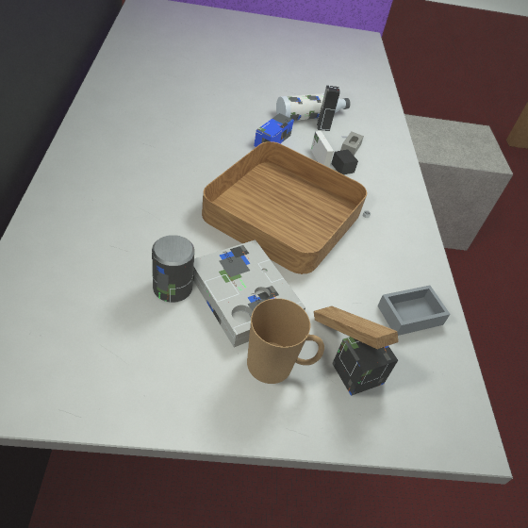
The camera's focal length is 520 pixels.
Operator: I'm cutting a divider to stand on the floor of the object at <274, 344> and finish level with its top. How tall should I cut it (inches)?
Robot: 4.5in
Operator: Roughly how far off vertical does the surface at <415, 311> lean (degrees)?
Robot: 90°
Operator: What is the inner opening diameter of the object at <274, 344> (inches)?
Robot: 3.6in
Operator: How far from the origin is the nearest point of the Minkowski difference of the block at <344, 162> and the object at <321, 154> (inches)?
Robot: 0.6in
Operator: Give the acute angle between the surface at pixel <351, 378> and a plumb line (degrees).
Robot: 0°
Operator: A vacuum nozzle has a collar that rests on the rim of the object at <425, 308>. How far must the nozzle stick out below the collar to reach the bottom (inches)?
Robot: 1.1in
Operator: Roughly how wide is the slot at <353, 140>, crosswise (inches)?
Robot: 0.7in
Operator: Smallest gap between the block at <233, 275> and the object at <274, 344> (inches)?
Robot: 0.5in
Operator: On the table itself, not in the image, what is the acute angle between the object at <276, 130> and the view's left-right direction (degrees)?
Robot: 57°
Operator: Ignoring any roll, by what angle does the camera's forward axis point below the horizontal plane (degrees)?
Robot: 47°
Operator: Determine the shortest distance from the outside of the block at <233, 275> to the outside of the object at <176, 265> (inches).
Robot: 0.3in
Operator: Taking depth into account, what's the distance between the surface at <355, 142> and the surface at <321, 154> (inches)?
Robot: 5.7in
